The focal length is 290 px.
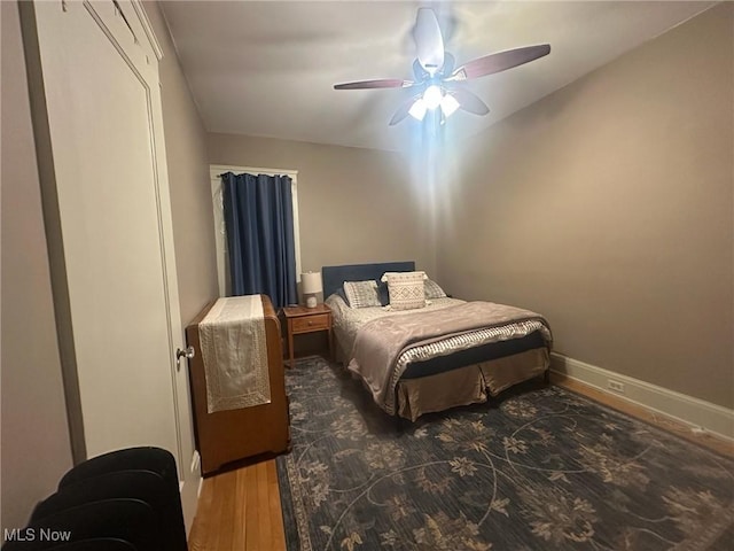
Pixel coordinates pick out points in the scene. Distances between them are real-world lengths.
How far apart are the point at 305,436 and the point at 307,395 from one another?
1.91 ft

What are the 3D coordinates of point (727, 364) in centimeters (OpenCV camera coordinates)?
(225, 55, 183)

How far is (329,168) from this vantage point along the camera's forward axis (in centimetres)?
368

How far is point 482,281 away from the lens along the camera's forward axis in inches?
141

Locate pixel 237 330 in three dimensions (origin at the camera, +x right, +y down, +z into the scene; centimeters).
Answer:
(-73, 31, 167)

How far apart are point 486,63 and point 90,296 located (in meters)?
2.16

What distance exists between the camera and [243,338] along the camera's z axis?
1677mm

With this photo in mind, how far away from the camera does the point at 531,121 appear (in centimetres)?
283

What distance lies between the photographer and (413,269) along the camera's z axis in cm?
419

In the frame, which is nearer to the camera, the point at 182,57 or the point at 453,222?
the point at 182,57

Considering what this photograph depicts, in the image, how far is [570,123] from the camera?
252cm

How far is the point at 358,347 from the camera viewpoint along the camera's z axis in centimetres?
246

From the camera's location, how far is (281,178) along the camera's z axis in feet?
11.1

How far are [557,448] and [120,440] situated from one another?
2.18 m

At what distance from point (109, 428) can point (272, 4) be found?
2.05 metres

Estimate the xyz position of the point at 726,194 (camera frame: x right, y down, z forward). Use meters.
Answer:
(2.17, -0.49, 1.77)

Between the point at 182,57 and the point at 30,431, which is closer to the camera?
the point at 30,431

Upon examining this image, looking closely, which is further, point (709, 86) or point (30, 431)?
point (709, 86)

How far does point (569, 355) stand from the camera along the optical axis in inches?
106

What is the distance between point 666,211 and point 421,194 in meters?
2.67

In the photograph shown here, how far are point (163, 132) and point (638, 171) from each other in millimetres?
3035

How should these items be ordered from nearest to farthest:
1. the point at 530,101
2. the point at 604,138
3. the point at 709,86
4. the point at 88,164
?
the point at 88,164
the point at 709,86
the point at 604,138
the point at 530,101

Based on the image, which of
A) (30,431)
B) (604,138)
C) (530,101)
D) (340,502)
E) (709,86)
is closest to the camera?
(30,431)
